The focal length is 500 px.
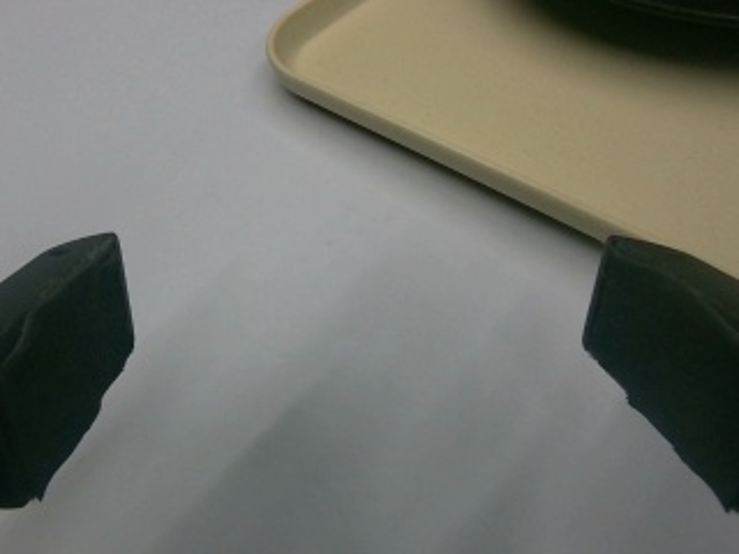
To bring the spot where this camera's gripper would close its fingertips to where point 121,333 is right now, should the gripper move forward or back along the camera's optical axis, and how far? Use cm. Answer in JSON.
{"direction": "back", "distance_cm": 3.2}

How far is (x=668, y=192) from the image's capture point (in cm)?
15.2

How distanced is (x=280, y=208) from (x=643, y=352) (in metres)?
0.110

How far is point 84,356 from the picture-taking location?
0.072 meters

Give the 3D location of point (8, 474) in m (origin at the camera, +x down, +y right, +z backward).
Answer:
(0.025, -0.045, -0.059)

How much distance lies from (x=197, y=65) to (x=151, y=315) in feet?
0.424

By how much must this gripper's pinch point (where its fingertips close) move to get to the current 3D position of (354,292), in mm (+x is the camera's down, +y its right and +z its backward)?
(-3, -3, -25)

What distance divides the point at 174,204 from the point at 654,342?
14.1 centimetres

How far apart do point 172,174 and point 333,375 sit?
0.321 feet

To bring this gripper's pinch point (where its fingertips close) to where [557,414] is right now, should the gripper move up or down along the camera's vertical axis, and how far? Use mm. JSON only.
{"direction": "down", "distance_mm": 23}

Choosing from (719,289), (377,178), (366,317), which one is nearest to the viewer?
(719,289)

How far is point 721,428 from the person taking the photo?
0.071 metres

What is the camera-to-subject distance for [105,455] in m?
0.114

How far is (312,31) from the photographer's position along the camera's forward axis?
208 mm

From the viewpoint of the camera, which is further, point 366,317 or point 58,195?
point 58,195

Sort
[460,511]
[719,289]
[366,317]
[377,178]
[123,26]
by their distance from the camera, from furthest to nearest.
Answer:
1. [123,26]
2. [377,178]
3. [366,317]
4. [460,511]
5. [719,289]

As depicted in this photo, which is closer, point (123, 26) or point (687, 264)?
point (687, 264)

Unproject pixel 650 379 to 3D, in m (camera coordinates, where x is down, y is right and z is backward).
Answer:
(0.016, 0.043, -0.082)

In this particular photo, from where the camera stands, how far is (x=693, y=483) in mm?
108

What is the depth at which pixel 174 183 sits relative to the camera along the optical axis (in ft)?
0.554

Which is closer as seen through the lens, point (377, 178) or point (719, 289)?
point (719, 289)

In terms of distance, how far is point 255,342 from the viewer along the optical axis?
131 millimetres

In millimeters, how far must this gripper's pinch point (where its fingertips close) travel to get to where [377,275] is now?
29

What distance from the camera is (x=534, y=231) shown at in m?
0.148

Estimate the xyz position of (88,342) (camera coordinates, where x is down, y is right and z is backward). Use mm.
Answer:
(10, -43, -73)

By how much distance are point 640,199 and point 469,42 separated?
0.315 ft

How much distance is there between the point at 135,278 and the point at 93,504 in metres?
0.064
